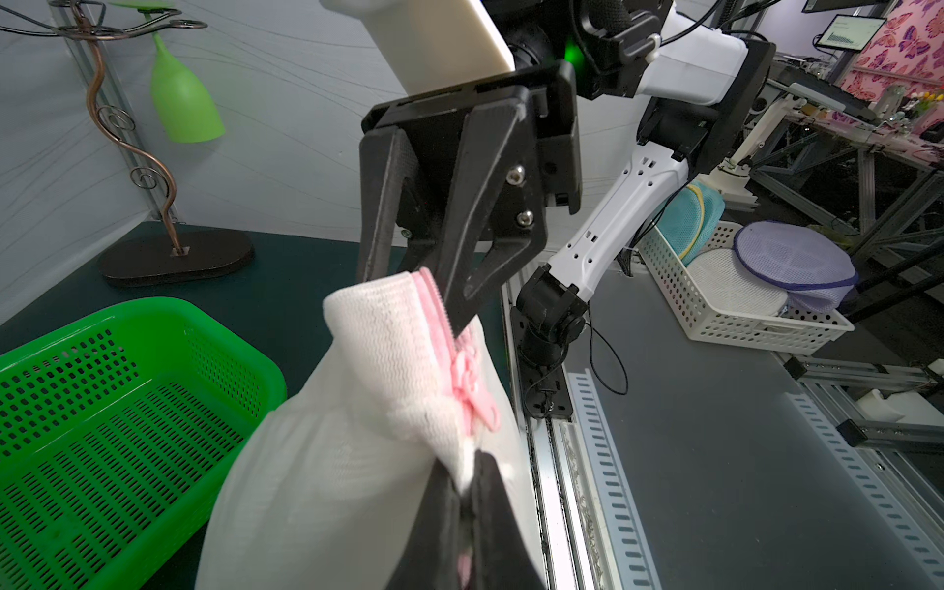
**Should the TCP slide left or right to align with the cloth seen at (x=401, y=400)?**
left

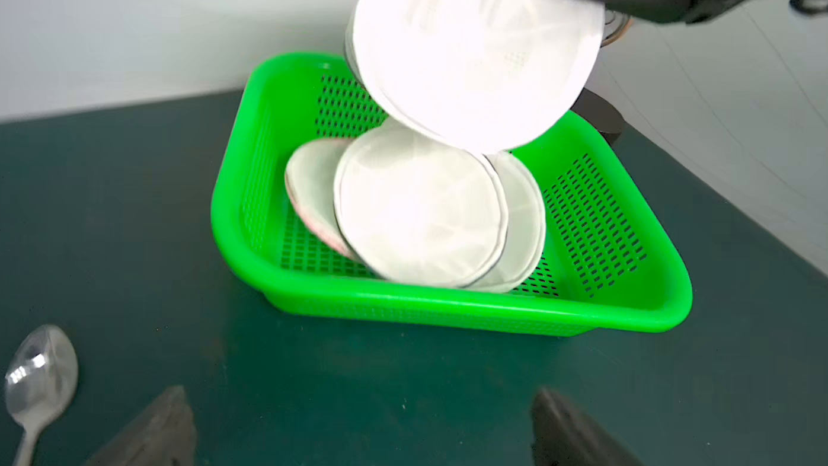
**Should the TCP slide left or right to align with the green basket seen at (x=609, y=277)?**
right

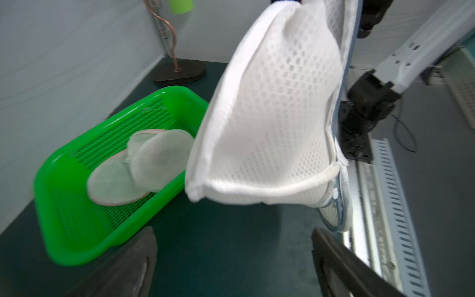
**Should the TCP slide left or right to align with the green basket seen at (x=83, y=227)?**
left

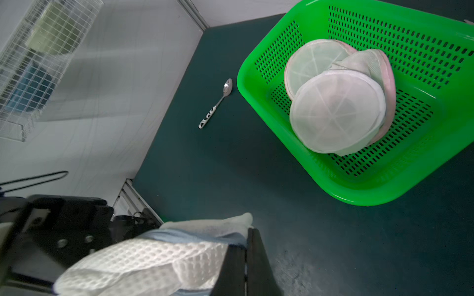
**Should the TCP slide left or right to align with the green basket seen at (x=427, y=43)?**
right

